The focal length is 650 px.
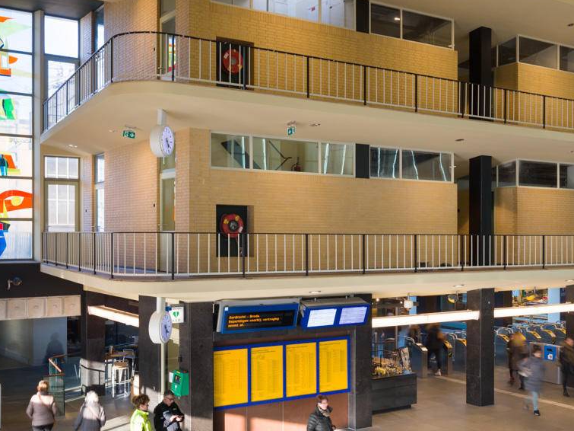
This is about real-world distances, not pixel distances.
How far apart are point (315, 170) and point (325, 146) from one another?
1.92 ft

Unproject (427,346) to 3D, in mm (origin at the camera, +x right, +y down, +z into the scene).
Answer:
(4226, 3936, 19532)

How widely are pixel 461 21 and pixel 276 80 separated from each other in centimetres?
554

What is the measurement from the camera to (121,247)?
1470 centimetres

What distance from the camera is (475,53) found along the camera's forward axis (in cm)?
1585

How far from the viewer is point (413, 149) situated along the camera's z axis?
49.7 feet

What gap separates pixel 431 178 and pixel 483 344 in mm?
4109

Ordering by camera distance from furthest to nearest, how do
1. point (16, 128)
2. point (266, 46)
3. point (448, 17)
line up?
point (16, 128) > point (448, 17) > point (266, 46)

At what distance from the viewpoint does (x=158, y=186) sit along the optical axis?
43.7 feet

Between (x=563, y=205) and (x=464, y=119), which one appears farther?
(x=563, y=205)

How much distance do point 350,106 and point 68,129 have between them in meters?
6.35

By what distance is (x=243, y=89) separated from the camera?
12.0 meters

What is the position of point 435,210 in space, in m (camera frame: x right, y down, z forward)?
(3.50, -0.12, 15.33)

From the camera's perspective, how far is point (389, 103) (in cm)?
1399

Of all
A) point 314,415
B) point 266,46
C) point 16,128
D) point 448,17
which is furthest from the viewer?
point 16,128

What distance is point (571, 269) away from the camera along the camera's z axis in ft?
49.9

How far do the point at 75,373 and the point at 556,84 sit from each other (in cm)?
1501

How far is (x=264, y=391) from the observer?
1258cm

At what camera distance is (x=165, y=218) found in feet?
43.1

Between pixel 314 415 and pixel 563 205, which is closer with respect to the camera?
pixel 314 415

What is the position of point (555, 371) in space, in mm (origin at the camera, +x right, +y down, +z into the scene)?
(7566, 4401, 18288)

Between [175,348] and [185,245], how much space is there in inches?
92.0

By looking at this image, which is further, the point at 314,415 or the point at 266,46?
the point at 266,46
